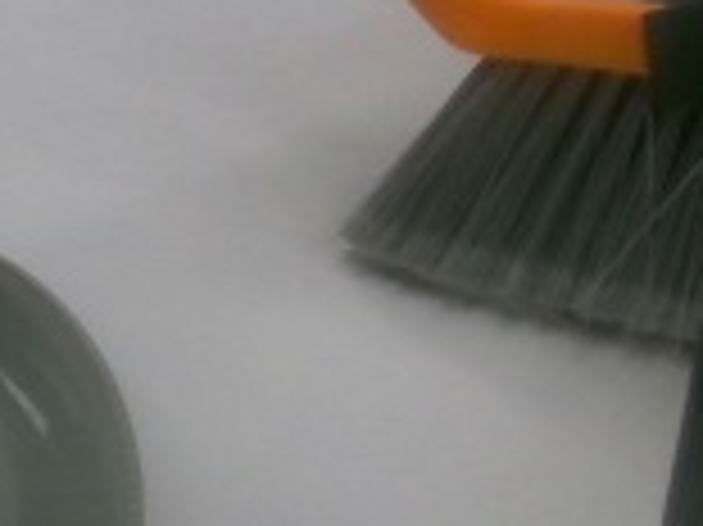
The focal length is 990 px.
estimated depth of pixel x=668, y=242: 280 mm
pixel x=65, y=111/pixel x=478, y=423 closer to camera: Pixel x=478, y=423
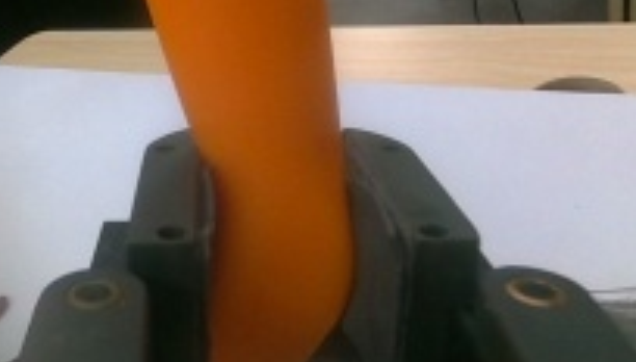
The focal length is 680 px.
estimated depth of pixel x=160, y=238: 71 mm
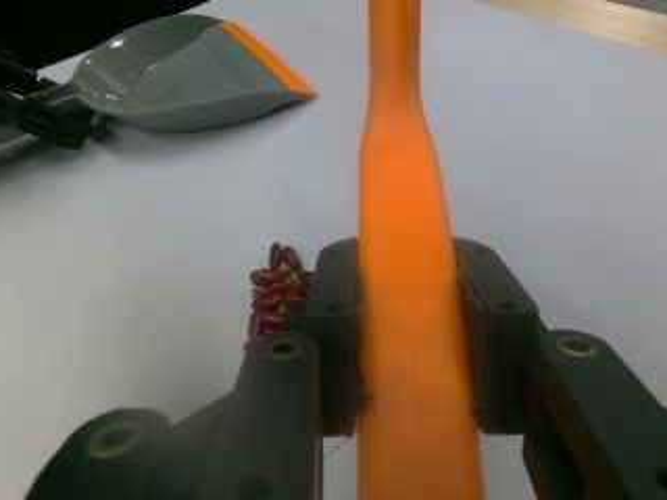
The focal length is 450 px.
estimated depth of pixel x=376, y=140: 129 mm
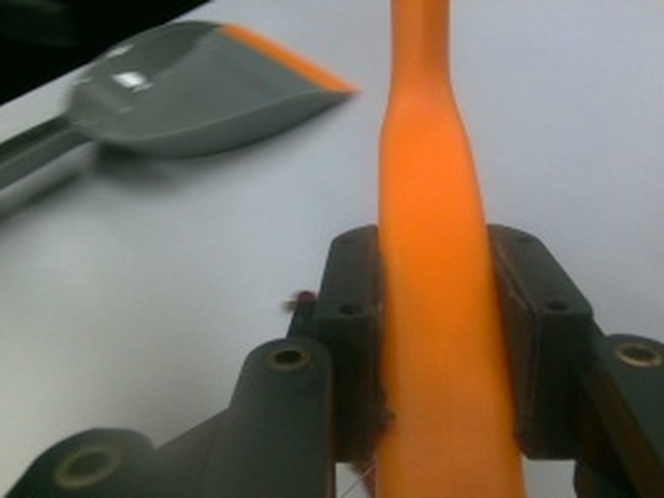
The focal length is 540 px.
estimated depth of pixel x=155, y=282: 278 mm
